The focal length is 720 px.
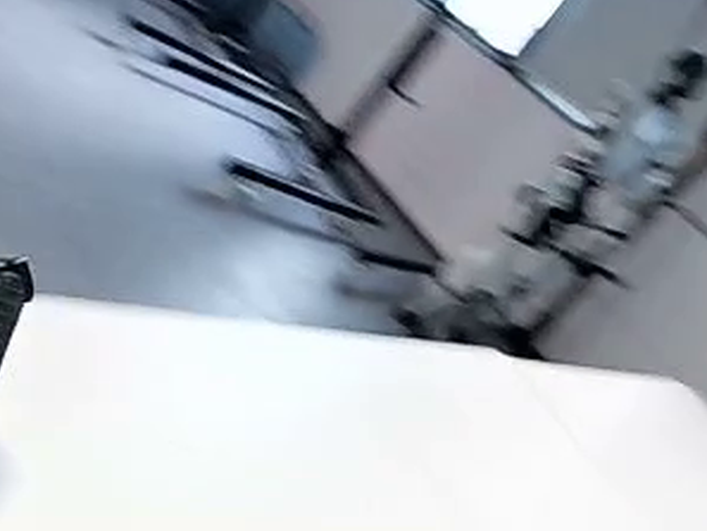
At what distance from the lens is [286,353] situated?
0.63m

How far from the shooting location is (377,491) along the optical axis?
0.56 meters

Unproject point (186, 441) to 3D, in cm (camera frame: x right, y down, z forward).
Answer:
(-10.7, 11.3, 48.2)

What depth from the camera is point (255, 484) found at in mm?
486

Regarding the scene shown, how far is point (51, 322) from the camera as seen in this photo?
0.49 m

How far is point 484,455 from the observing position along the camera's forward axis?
69.5cm

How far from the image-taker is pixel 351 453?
1.878 ft

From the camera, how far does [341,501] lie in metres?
0.52

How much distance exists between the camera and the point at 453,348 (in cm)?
85.2

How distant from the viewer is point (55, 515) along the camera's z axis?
38.7 centimetres
